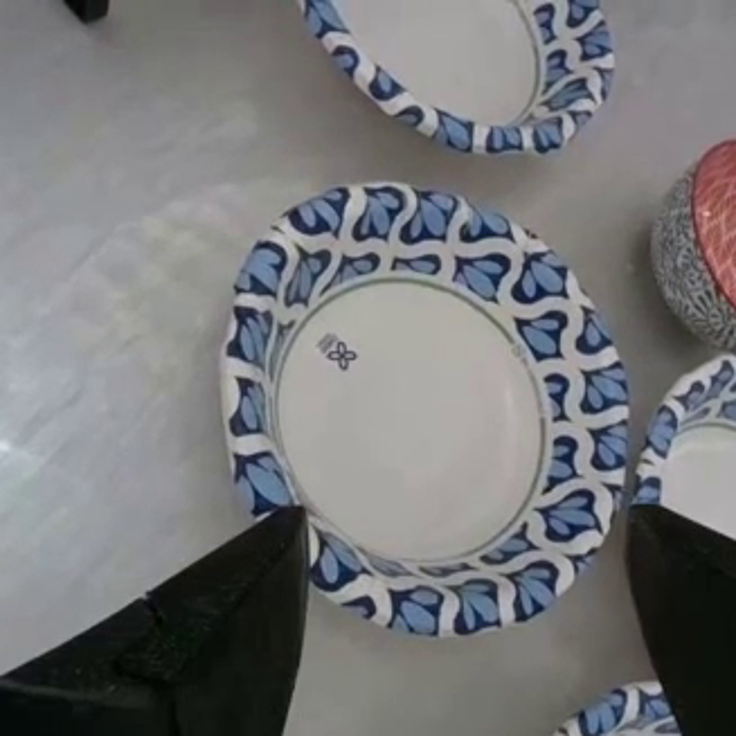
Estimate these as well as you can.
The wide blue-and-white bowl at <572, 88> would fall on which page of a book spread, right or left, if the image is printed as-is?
right
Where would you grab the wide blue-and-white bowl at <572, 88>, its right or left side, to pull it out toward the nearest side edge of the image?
right
